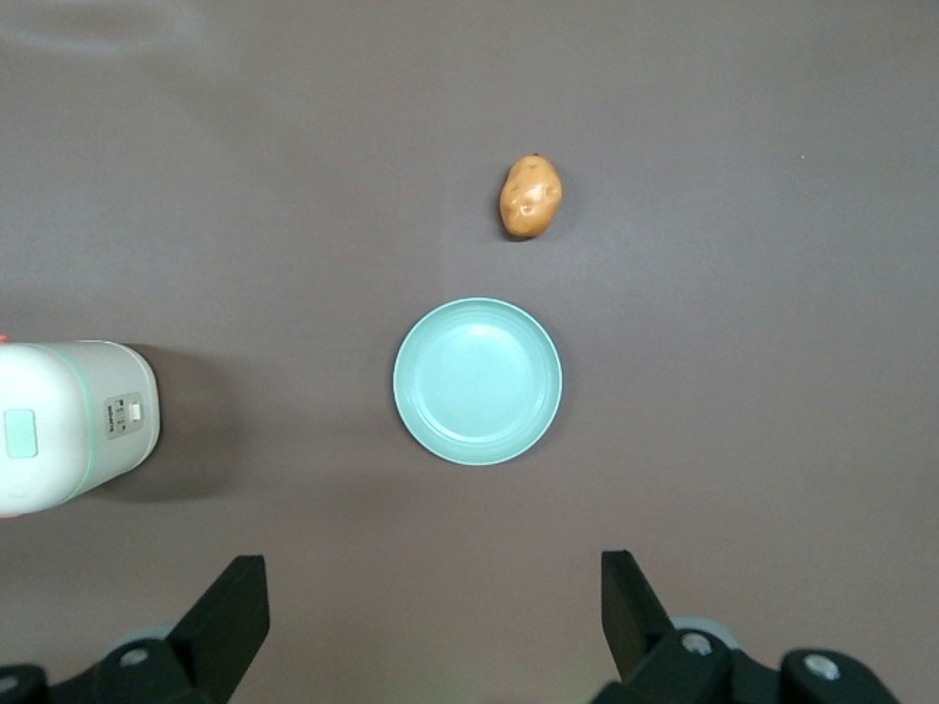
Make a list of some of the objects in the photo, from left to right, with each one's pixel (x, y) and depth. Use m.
light blue plate: [477, 380], 0.682 m
brown potato: [531, 195], 0.627 m

